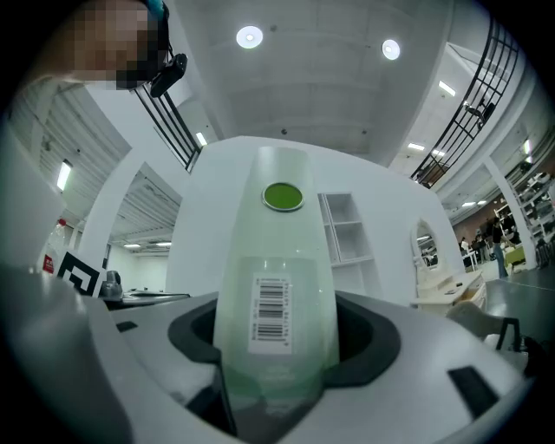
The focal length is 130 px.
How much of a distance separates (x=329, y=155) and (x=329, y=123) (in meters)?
3.135

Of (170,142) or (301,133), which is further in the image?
(301,133)

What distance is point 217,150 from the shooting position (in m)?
2.095

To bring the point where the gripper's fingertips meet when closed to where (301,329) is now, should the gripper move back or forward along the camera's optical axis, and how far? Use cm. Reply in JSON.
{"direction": "back", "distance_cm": 4.4}

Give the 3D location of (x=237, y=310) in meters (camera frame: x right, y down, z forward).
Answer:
(-0.025, 0.051, 0.066)

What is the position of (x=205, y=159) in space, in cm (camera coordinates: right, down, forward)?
(-132.5, -110.5, 201.2)

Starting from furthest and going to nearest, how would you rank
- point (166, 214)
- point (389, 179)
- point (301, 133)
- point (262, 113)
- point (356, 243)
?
point (301, 133) > point (262, 113) > point (166, 214) > point (389, 179) > point (356, 243)

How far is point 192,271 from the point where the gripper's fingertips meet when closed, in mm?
1494

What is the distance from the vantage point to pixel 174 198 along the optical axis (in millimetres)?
1662

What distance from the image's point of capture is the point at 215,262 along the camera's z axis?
3.960 ft

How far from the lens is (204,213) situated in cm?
148.6

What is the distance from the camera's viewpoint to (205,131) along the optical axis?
3.129 m

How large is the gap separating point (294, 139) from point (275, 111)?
1156mm

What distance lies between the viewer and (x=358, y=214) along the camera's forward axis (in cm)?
103.3

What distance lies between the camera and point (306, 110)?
3307 millimetres

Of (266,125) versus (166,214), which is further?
(266,125)

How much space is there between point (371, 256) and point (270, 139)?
2274mm

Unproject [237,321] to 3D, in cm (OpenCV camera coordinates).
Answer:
(-2.4, 5.6, 6.2)

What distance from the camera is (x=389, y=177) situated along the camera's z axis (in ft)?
4.871

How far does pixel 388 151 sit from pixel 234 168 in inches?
207.87

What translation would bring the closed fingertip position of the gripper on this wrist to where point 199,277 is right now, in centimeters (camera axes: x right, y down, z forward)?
(-81.5, 51.3, 104.4)

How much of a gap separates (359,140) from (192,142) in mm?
5300

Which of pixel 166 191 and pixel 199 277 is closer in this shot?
pixel 199 277

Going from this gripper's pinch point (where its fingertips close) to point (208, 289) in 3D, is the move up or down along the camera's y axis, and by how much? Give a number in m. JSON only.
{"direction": "down", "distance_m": 0.594}

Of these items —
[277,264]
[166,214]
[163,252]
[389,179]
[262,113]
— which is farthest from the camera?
[262,113]

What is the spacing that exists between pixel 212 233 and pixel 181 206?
0.777 meters

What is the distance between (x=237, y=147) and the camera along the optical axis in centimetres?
205.0
